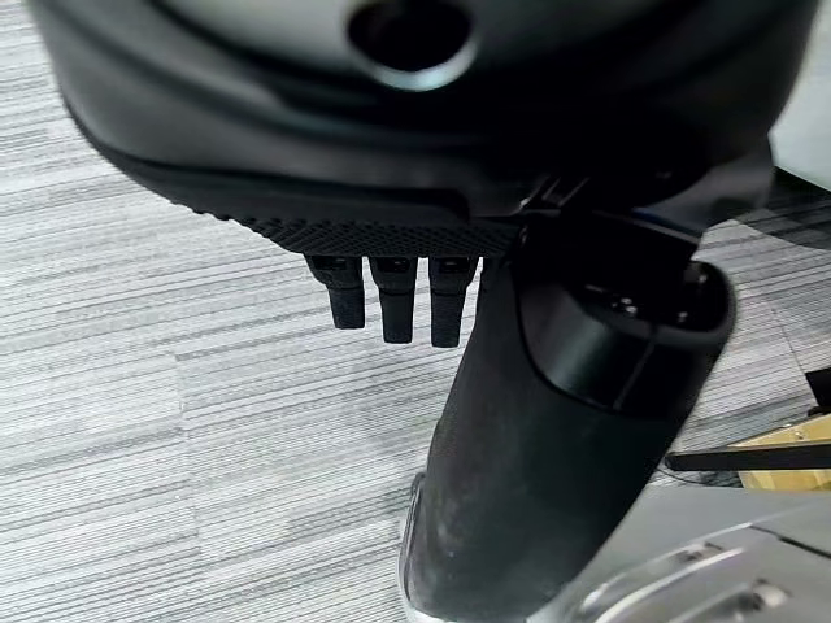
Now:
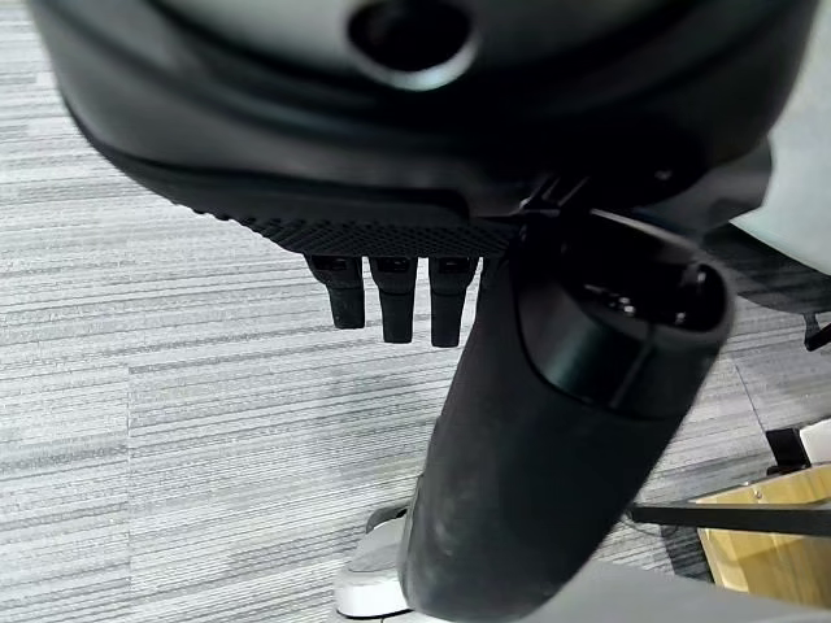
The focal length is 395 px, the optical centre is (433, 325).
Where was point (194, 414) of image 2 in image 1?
[240, 395]
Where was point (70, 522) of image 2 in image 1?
[140, 501]
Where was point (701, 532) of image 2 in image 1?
[742, 476]
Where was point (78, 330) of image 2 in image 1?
[124, 323]
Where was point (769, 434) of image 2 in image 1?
[809, 375]
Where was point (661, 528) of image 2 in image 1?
[701, 475]
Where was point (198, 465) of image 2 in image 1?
[249, 441]
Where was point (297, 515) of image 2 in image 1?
[346, 482]
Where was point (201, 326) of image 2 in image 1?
[237, 311]
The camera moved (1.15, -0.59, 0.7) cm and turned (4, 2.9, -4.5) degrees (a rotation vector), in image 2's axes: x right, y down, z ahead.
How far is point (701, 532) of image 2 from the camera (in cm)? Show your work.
Same point in image 1: (742, 476)
Lens distortion: small
With the camera's turn undone = (742, 476) rotated by (-4, -2.9, 4.5) degrees = (706, 525)
Disparity in y = 525 - 532 = -7 px, too small to triangulate
Estimated depth ≈ 51.6 cm
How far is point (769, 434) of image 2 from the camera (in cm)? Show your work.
Same point in image 1: (809, 375)
Lens distortion: small
With the camera's turn undone = (809, 375) rotated by (-4, -2.9, 4.5) degrees = (771, 428)
Disparity in y = 428 - 434 = -6 px, too small to triangulate
Estimated depth ≈ 63.0 cm
